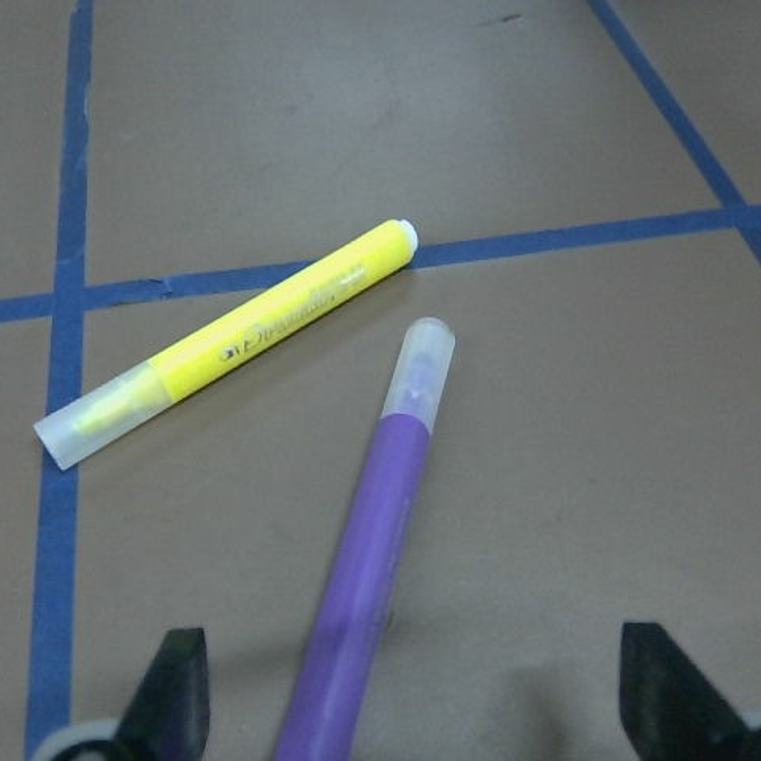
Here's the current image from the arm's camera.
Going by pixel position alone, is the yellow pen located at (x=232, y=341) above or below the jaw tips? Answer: above
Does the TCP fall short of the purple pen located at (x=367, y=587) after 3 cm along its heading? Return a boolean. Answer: false
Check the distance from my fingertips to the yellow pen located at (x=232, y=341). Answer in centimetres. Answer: 10.0 cm
